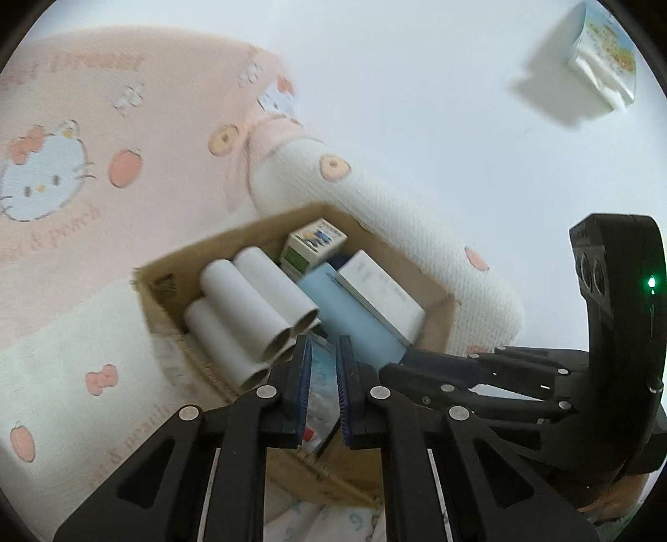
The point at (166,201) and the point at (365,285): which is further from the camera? The point at (166,201)
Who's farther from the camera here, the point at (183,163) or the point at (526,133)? The point at (183,163)
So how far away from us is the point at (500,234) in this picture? About 393 millimeters
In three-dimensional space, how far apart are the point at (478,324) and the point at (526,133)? About 354 millimeters
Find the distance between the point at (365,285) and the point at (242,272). About 159 millimeters
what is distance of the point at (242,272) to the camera About 253 millimeters
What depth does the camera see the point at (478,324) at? About 338 millimeters
